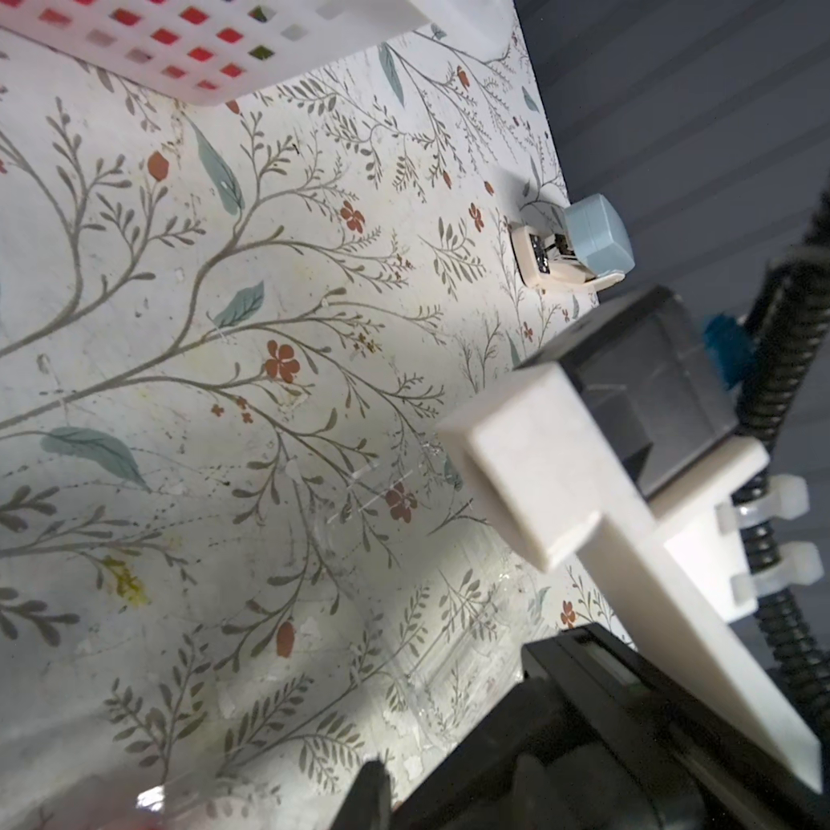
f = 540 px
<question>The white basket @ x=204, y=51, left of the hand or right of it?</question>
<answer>left</answer>
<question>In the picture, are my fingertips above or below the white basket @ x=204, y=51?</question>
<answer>below</answer>
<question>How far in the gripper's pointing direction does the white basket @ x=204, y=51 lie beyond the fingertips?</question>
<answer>0.127 metres</answer>
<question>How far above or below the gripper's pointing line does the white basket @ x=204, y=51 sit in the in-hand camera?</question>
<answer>0.121 metres up</answer>
